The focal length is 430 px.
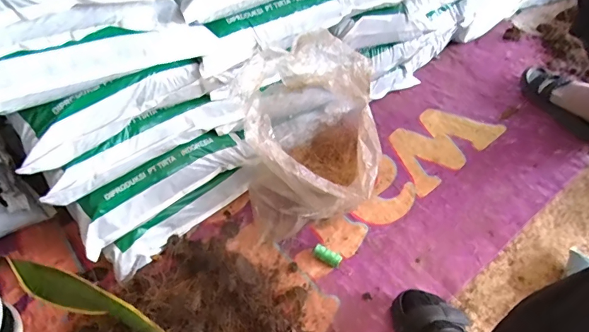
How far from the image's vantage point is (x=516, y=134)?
1.016m

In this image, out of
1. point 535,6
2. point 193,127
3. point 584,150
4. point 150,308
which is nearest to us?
point 150,308

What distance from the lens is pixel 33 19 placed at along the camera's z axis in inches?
20.55

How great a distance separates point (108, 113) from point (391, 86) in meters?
0.721

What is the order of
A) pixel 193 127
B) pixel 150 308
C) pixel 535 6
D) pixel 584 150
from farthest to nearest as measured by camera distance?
pixel 535 6 → pixel 584 150 → pixel 193 127 → pixel 150 308

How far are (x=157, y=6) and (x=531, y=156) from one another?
834mm

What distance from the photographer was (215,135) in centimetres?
79.4

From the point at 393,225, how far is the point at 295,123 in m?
0.303

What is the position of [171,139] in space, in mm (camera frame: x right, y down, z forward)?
(-208, -45, 732)

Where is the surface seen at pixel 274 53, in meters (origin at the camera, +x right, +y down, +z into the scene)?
(-0.029, -0.165, 0.631)

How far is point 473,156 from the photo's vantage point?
982mm

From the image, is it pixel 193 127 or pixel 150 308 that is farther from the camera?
pixel 193 127

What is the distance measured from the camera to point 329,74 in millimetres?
692

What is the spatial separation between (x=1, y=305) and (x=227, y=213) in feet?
1.299

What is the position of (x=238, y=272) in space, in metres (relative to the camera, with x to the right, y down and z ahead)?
(-0.097, 0.185, 0.751)

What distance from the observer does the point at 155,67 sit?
65.2 cm

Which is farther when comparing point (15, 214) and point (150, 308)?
point (15, 214)

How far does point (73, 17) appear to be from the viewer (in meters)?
0.557

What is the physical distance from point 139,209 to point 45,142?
188 millimetres

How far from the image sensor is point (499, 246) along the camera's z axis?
0.837m

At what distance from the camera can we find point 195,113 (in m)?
0.743

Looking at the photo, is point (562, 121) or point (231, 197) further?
point (562, 121)

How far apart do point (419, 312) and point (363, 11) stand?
58.6 centimetres
